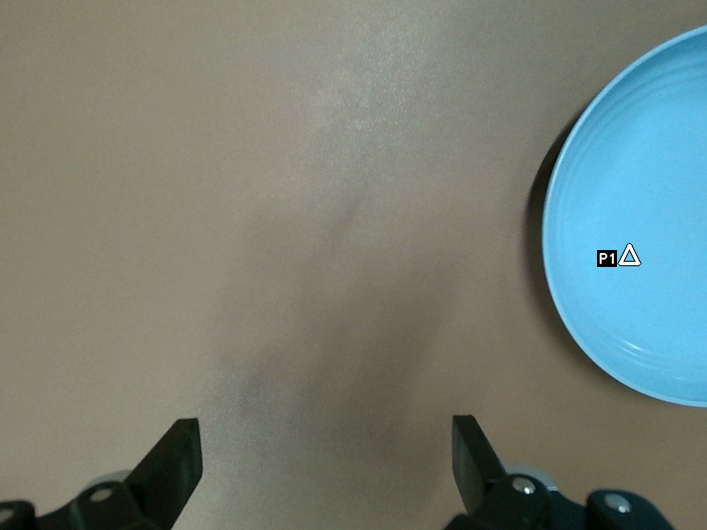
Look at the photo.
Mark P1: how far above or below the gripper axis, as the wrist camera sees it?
In the gripper's frame, mark P1 sits relative to its pointing line, up or down, at 2.3 in up.
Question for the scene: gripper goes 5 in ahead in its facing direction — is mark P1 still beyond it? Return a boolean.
false
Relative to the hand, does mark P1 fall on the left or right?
In this image, mark P1 sits on the gripper's right.
